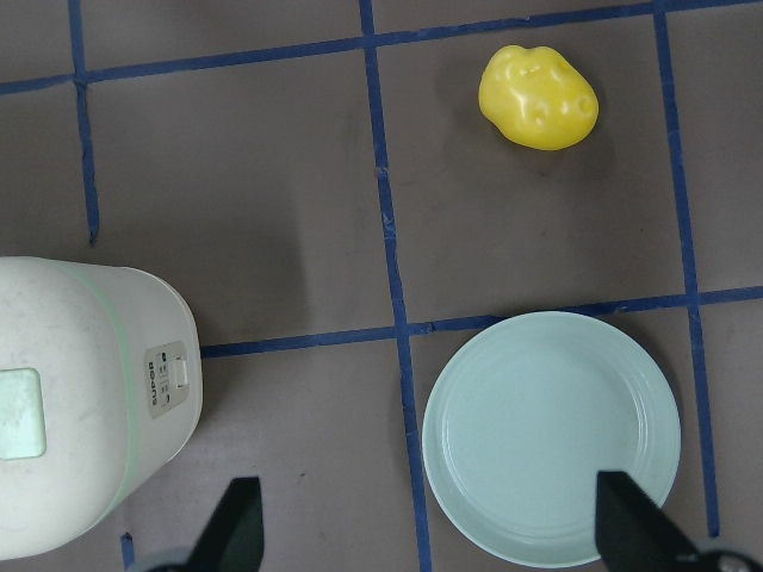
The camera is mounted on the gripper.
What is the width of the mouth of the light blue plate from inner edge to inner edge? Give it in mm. 189 mm
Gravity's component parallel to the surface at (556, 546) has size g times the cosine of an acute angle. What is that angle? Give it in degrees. 61°
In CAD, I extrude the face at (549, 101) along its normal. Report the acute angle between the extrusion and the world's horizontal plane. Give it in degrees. 82°
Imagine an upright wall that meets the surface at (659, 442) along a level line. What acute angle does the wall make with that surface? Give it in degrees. 69°
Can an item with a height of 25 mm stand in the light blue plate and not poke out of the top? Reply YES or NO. NO
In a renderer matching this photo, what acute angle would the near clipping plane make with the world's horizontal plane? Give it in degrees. 2°
